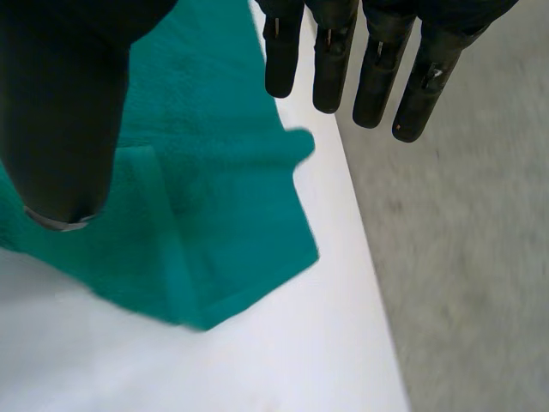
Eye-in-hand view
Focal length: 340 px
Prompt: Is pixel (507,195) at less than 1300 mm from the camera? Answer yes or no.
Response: Yes.

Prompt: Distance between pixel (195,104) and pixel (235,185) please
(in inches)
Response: About 3.8 in, straight-line.

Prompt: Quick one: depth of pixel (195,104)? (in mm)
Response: Around 362 mm.

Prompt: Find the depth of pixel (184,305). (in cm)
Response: 28.6 cm, roughly.

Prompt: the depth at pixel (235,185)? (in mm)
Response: Looks like 380 mm.

